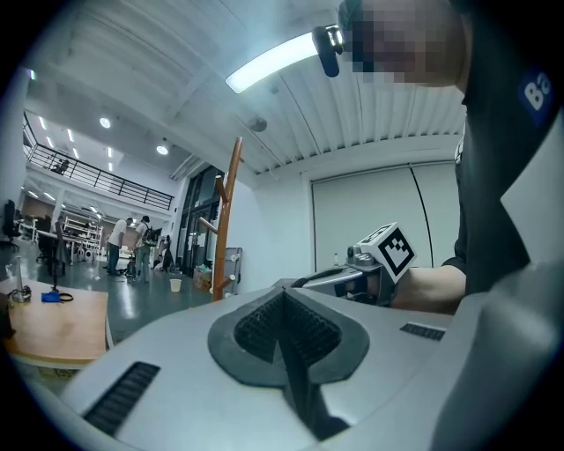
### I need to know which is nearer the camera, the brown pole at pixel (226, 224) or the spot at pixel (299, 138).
The brown pole at pixel (226, 224).

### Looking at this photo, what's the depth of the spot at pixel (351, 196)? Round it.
7 feet.

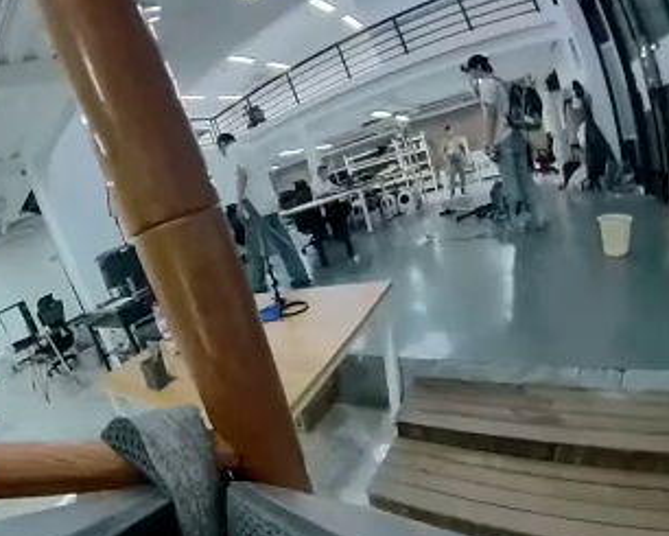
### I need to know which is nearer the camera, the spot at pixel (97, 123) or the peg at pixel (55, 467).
The peg at pixel (55, 467).

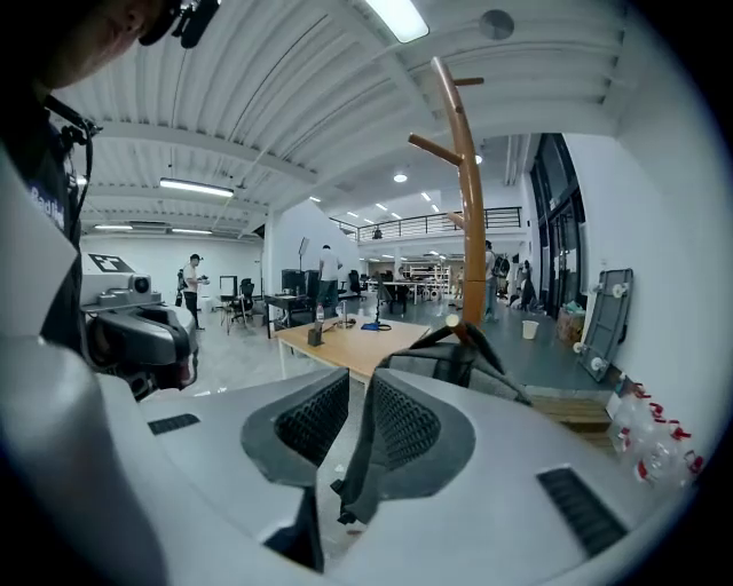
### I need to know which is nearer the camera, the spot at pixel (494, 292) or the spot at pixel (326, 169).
The spot at pixel (326, 169).

